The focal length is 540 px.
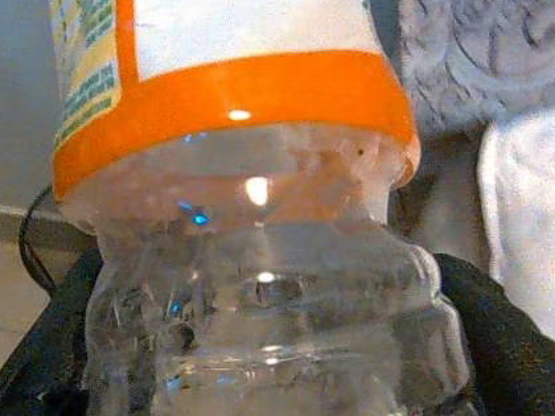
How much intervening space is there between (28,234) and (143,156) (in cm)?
95.2

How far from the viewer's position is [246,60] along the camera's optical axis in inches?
2.53

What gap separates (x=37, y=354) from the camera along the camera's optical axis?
0.065m

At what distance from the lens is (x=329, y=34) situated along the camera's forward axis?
0.226ft

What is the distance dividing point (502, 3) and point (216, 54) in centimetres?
29.6

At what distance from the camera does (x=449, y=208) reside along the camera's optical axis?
40.0 cm

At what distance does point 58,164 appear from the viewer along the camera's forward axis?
0.239 ft

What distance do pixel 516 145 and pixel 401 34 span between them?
9.6cm

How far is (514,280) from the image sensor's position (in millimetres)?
302

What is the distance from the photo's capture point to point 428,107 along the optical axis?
0.344 m

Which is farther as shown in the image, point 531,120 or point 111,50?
point 531,120

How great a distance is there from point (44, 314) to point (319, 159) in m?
0.043

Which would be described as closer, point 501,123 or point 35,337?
point 35,337

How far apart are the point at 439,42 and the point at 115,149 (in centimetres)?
30.5

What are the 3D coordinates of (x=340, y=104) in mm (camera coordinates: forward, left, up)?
(67, -8, 13)

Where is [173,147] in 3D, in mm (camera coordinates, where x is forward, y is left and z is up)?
(63, 12, 7)

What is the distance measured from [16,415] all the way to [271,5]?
5.8 cm

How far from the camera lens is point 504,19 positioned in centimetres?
31.4

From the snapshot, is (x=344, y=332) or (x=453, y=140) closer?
(x=344, y=332)

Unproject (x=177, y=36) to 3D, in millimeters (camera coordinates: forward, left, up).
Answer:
(66, 12, 21)

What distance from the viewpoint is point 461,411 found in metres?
0.069
